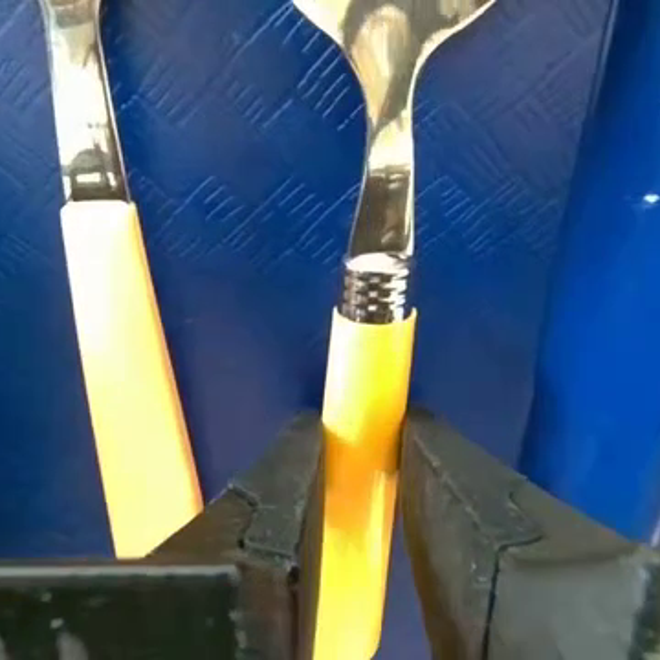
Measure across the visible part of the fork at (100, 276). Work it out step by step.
True size ≈ 1.3 cm
Endpoints: (71, 282), (148, 268)
Size in pixels = sqrt((148 - 71)^2 + (282 - 268)^2) = 78 px
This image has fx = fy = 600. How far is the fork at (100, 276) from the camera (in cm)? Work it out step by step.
Distance from the camera = focal length * true size / size in pixels = 600 * 1.3 / 78 = 10.0 cm
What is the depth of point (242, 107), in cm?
8.7
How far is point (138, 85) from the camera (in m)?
0.086
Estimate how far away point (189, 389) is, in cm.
11.0
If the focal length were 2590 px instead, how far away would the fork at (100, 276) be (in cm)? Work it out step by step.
Distance from the camera = focal length * true size / size in pixels = 2590 * 1.3 / 78 = 43.2 cm
